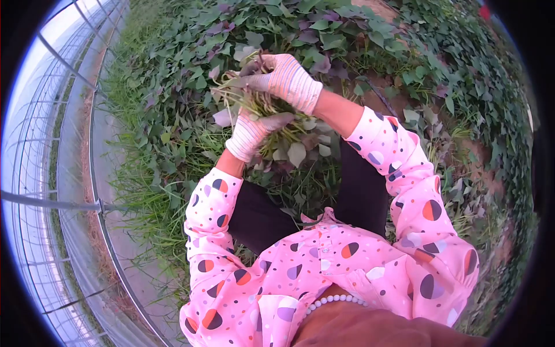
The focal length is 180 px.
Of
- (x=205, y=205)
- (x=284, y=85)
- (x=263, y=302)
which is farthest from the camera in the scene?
(x=205, y=205)

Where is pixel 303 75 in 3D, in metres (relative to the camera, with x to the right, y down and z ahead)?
(0.043, -0.144, 0.235)

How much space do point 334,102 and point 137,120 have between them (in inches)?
38.46

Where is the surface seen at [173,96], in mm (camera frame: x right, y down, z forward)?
(-500, -373, 726)

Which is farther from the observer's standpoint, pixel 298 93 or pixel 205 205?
pixel 205 205

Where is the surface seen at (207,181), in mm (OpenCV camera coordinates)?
(-132, 19, 337)

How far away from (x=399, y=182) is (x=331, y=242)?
0.532 feet

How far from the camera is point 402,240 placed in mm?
188

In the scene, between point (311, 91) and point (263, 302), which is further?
point (311, 91)

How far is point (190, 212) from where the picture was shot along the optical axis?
1.102 feet

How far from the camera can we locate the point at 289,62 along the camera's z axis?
0.233 m

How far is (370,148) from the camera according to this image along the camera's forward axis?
0.261m

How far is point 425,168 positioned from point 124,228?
1.022 meters

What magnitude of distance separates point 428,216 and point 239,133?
13.12 inches

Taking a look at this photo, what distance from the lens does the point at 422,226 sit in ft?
0.544

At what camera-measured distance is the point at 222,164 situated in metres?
0.328

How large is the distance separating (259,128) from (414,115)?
2.571ft

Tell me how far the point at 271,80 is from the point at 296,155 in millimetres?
237

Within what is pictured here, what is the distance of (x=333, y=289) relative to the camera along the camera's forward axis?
0.177 meters

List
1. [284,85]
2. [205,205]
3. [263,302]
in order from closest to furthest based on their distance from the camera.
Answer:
[263,302], [284,85], [205,205]

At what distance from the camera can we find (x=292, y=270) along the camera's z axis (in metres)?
0.254

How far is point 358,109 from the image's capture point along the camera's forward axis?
0.811 ft
